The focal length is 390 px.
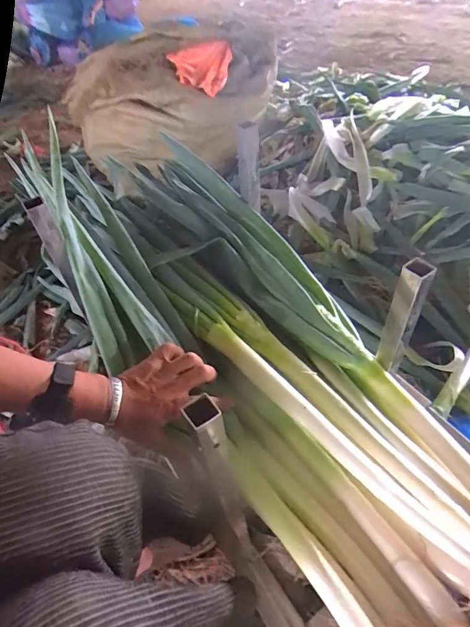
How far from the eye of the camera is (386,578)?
0.40 metres

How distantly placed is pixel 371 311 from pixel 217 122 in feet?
2.18

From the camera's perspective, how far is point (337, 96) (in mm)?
1366

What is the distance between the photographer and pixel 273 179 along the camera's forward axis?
112.4 cm

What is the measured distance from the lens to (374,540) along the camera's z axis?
41.5 centimetres

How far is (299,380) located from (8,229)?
1.07 m

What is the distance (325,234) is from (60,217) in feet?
2.23

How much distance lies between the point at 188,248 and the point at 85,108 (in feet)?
3.08

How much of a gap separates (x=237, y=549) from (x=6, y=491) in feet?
0.95

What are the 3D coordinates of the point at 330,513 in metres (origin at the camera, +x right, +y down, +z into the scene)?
(0.109, 0.227, 0.443)

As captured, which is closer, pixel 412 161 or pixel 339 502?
pixel 339 502

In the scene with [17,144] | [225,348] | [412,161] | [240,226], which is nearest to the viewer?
[225,348]

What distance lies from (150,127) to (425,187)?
2.619 feet

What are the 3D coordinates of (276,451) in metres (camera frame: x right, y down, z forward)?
(0.052, 0.171, 0.483)

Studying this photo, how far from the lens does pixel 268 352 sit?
20.68 inches

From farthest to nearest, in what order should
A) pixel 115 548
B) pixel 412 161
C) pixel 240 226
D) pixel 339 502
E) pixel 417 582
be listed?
1. pixel 412 161
2. pixel 240 226
3. pixel 339 502
4. pixel 417 582
5. pixel 115 548

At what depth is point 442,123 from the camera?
103.1cm

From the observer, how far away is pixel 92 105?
1.19 meters

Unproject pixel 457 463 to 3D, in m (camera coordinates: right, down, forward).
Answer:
(0.256, 0.172, 0.448)

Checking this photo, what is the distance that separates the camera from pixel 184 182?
74.2cm

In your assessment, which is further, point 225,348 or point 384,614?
point 225,348

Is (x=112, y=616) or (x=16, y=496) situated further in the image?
(x=16, y=496)

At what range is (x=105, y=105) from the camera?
117.3cm
